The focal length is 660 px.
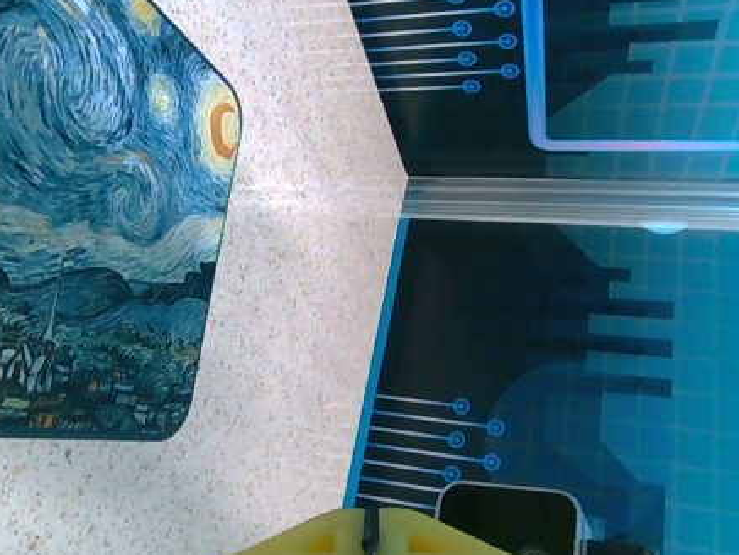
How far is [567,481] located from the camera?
654mm

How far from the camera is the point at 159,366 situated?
0.690 ft

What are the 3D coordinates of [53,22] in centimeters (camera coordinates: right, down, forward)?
(-7.7, -6.1, 16.0)

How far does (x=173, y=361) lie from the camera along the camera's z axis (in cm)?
21.8

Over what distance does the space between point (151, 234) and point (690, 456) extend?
60.7 centimetres

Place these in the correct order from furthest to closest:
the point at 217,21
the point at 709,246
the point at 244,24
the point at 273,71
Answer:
the point at 709,246 → the point at 273,71 → the point at 244,24 → the point at 217,21

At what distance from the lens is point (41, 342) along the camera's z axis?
0.532 ft

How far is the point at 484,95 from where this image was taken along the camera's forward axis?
2.227ft

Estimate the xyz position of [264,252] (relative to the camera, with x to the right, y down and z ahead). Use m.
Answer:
(-0.071, -0.016, 0.444)

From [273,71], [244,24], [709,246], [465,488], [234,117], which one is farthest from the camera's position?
[709,246]

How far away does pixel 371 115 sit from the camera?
646 mm

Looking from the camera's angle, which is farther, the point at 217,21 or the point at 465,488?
the point at 217,21

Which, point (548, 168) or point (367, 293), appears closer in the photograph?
point (367, 293)

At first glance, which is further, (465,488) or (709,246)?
(709,246)

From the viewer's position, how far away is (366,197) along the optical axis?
0.648 m

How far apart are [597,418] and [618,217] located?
23.6 cm

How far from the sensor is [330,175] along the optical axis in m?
0.555

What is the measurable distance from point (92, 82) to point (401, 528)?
146 millimetres

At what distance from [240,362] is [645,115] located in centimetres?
48.1

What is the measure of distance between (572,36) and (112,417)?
0.542 meters

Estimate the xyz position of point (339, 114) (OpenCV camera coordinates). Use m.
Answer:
(-0.026, -0.138, 0.565)

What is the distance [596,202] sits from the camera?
0.764m

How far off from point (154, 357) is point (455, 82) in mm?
535
